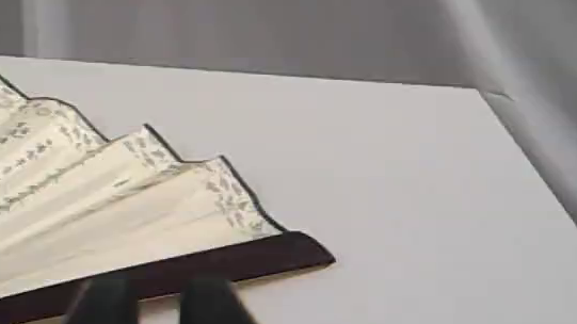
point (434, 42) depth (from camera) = 154 centimetres
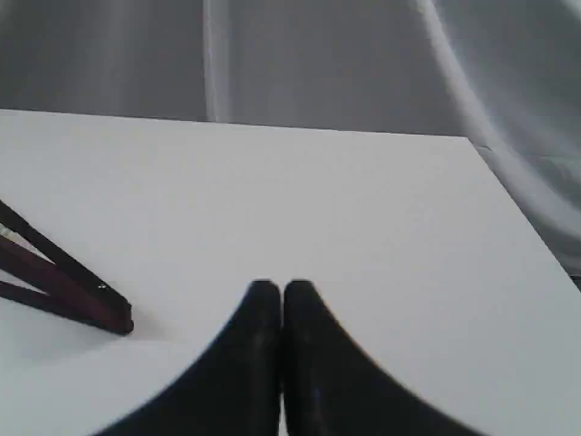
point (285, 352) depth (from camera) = 10 centimetres
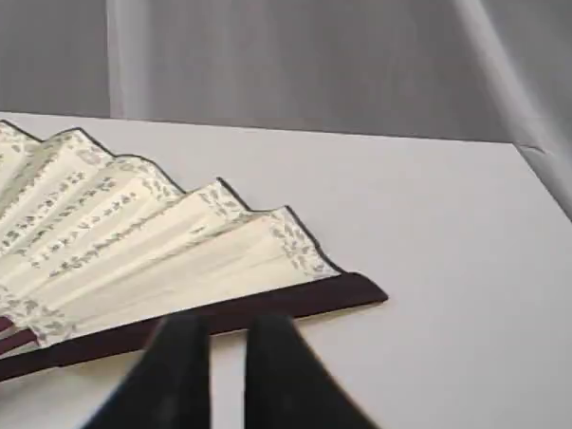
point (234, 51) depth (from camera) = 143 centimetres
